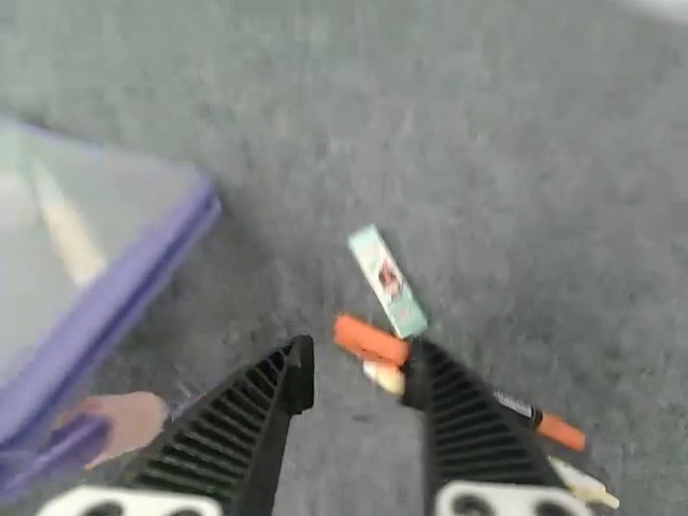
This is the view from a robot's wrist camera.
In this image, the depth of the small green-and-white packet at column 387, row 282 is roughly 24.8 cm.
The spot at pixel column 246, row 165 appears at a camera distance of 27.1 cm.
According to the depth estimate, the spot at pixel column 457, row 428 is 8.9 cm from the camera.
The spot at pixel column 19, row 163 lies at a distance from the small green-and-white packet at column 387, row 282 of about 20.4 cm.
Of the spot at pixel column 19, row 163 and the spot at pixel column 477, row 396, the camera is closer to the spot at pixel column 477, row 396.
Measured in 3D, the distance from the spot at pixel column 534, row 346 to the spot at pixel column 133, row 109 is 25.8 cm.
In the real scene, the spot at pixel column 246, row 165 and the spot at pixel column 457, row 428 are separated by 21.6 cm, point to point.
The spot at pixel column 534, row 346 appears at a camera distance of 26.6 cm.
